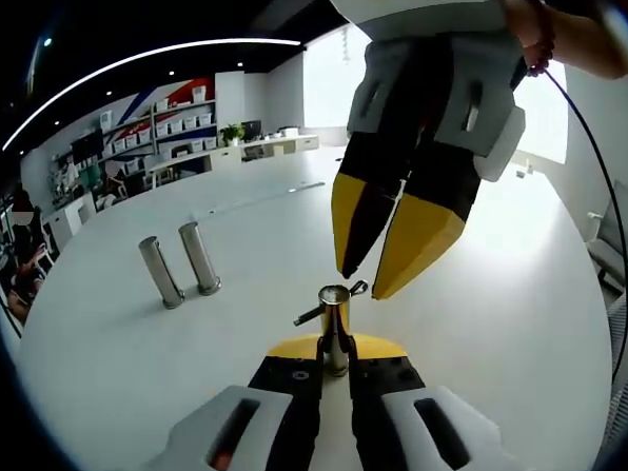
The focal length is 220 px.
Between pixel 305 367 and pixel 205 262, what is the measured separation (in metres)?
0.14

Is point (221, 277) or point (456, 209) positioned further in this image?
point (221, 277)

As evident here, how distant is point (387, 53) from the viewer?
0.265ft

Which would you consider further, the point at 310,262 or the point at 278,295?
the point at 310,262

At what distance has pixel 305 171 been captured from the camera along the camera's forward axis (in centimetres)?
64.0

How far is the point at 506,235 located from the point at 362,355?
308mm

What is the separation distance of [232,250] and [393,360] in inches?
8.92

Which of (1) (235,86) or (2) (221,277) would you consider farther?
(1) (235,86)

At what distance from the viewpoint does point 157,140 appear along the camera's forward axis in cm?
352.7

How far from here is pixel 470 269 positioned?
18.8 cm

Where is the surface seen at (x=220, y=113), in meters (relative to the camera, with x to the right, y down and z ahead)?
(-2.137, -2.722, 4.163)

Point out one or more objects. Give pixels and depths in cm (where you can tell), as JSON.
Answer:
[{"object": "short metal pin", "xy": [335, 316], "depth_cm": 9.4}, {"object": "thin cotter pin", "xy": [351, 291]}]

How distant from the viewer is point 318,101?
346.1 centimetres

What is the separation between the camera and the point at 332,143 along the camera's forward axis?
3524 mm

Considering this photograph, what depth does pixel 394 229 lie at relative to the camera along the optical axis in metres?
0.08

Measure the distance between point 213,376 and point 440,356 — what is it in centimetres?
15.0

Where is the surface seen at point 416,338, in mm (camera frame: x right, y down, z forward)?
(70, 72, 131)

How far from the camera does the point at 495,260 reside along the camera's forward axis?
0.19 m
